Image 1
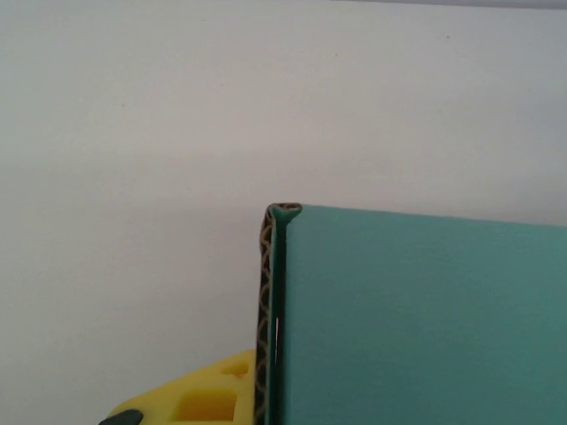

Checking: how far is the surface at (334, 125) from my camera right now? around 30.1 centimeters
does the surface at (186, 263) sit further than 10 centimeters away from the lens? yep
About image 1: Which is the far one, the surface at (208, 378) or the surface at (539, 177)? the surface at (539, 177)
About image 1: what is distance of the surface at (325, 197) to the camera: around 25.7 centimeters
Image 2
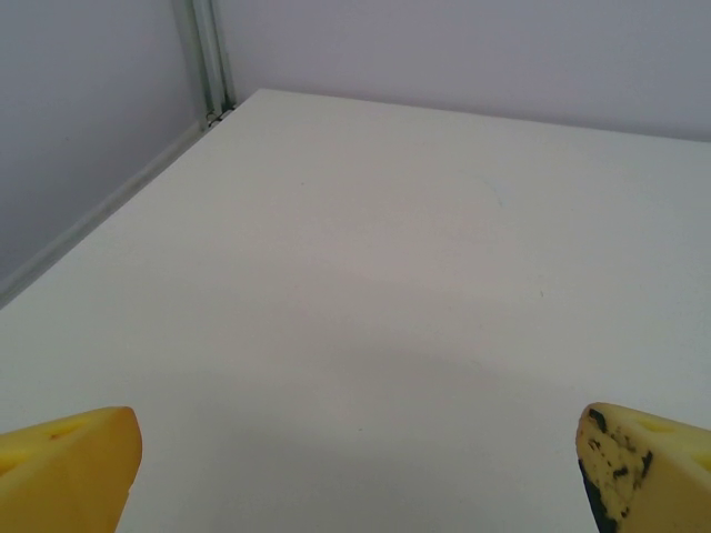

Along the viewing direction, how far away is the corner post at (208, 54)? around 47.9 centimeters
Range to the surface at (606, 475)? around 8.3 centimeters
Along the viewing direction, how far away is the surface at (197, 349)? around 22.0 centimeters
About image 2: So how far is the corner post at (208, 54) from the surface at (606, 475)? around 52.5 centimeters
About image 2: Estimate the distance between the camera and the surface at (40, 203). around 32.9 centimeters
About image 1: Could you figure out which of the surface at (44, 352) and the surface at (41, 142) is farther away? the surface at (41, 142)
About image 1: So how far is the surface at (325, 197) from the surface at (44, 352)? around 17.8 centimeters
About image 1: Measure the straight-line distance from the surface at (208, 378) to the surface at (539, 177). around 30.5 centimeters
